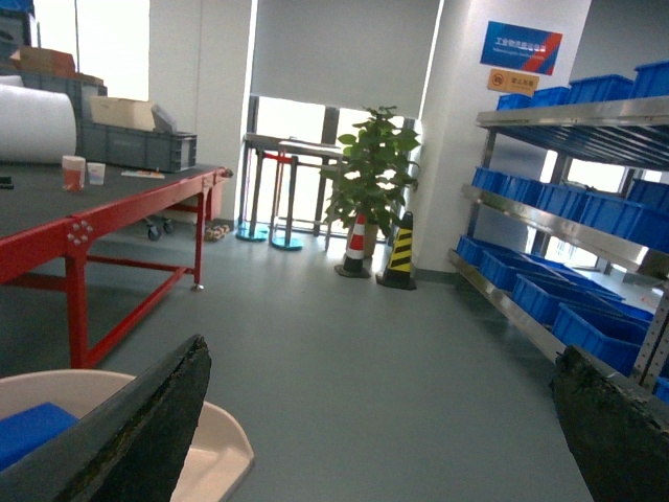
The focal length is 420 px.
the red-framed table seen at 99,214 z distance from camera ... 1.481 meters
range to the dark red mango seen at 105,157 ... Not found
